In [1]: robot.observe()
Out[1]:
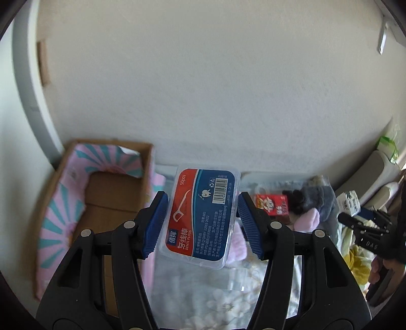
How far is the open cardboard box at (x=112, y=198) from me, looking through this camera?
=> 26.2 centimeters
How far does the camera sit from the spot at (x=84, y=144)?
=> 23.0 centimeters
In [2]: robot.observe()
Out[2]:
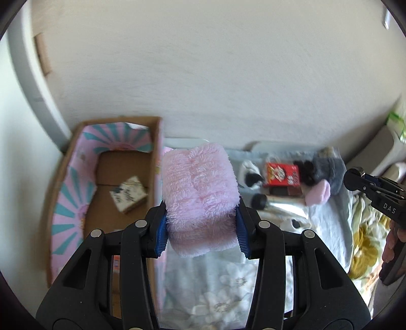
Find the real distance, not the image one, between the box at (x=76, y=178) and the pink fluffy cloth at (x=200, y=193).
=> 24.7 centimeters
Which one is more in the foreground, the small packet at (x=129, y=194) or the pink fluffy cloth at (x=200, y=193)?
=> the pink fluffy cloth
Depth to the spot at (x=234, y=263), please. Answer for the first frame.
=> 23.3 centimeters
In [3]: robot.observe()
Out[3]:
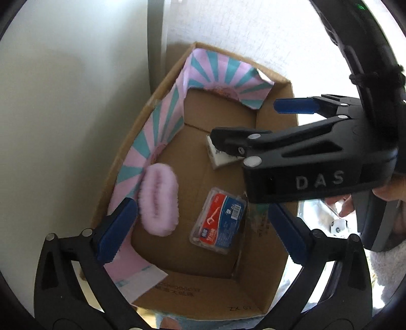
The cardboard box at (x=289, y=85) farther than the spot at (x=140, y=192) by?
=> 3.5 centimeters
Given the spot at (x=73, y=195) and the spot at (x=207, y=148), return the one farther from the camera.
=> the spot at (x=207, y=148)
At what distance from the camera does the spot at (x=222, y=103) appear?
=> 26.4 centimeters
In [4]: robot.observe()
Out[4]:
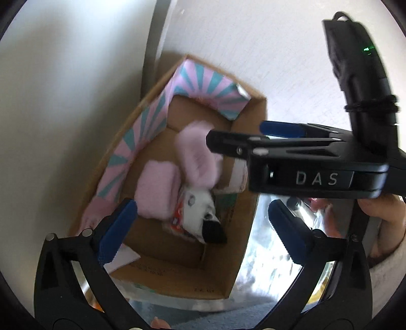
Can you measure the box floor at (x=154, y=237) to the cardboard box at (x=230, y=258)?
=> 11.3 centimeters
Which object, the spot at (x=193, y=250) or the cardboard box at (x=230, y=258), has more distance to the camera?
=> the spot at (x=193, y=250)
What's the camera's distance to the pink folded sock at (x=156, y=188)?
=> 20.1 centimeters
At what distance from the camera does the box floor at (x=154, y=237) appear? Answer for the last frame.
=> 20.3 centimeters
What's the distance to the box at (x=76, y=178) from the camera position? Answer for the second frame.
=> 21.0 centimeters
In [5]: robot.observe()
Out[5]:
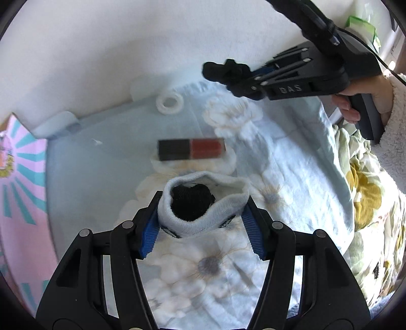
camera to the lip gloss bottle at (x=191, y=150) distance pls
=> 20.0 centimeters
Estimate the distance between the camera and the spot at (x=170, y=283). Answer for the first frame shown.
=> 19.1 centimeters
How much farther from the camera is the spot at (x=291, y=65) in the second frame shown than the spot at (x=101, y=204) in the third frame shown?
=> 7.3 centimeters
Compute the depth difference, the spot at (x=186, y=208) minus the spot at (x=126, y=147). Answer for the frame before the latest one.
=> 2.6 centimeters
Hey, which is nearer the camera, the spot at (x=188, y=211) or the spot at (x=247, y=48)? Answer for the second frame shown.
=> the spot at (x=188, y=211)
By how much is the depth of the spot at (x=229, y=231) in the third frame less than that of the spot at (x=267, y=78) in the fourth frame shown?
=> 3.8 centimeters
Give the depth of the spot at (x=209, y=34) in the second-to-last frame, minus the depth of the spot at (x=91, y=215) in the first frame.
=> -4.4 centimeters
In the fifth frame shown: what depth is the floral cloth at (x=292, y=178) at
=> 22.1 centimeters
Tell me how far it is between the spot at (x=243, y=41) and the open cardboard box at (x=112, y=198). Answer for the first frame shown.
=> 33.6 centimeters
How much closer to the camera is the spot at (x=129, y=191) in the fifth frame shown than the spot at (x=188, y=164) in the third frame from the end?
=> 2.9 centimeters
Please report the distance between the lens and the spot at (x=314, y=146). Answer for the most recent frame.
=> 24.0 centimeters
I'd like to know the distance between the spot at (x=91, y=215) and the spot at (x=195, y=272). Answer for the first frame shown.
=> 21.6 centimeters
